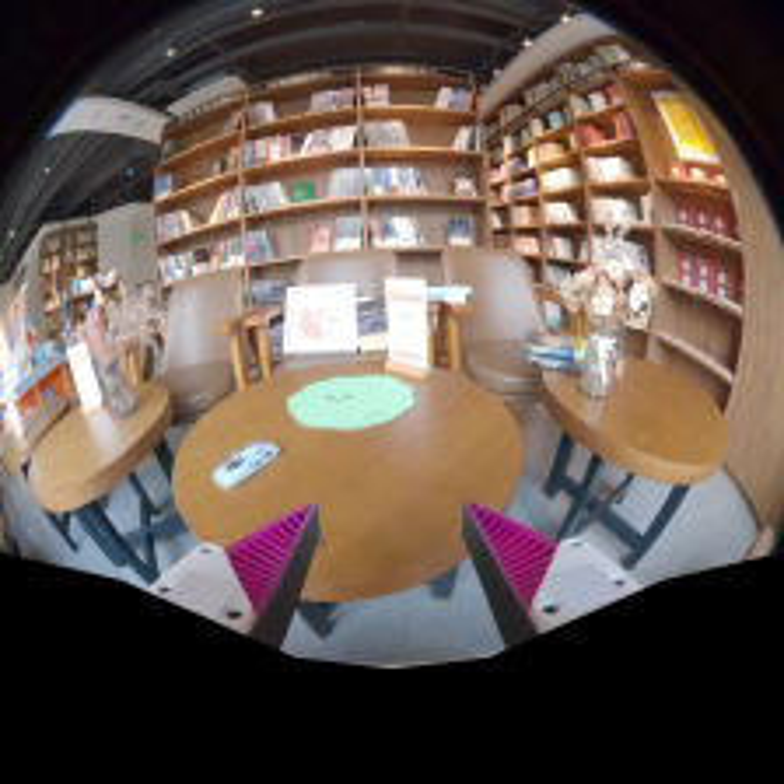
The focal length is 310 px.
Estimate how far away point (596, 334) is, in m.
0.52
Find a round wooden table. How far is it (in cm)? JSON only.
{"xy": [386, 484], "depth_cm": 38.5}
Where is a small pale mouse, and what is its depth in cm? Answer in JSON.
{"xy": [246, 460], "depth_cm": 40.4}
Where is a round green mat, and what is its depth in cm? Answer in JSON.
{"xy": [351, 404], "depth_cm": 58.2}
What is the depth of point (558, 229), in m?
2.56
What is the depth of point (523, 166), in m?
2.70
